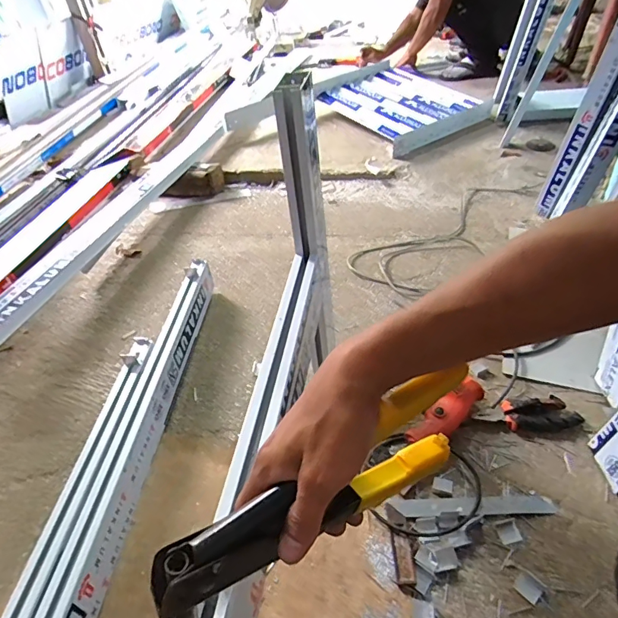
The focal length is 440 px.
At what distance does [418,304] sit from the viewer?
283mm

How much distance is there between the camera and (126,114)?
1.983 meters

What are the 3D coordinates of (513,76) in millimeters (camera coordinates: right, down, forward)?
(647, -734, 1385)

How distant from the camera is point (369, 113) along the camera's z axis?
63.20 inches

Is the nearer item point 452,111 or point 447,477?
point 447,477

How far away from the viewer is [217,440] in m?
0.770

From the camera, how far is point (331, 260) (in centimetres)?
113.0

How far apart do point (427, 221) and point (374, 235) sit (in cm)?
15.1

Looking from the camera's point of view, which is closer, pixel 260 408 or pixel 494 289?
pixel 494 289

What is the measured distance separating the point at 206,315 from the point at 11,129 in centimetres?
172.2

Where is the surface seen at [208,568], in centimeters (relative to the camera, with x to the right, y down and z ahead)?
(-6.0, 15.6, 26.4)

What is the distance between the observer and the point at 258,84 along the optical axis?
6.760ft

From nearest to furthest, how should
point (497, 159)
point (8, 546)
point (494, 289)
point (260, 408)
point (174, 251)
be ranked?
point (494, 289)
point (260, 408)
point (8, 546)
point (174, 251)
point (497, 159)

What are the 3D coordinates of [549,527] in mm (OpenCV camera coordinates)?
(342, 312, 624)

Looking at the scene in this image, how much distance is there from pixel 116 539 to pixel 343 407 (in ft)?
1.737

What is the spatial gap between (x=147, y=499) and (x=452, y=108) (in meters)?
1.560

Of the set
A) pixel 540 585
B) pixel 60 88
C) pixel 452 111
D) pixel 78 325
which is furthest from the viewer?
pixel 60 88

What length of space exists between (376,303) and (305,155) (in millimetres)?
507

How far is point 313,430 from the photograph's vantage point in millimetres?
272

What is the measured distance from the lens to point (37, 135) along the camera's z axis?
184.3cm

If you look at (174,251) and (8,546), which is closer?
(8,546)

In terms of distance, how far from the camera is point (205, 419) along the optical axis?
81.5 cm

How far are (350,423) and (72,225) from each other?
1275 millimetres
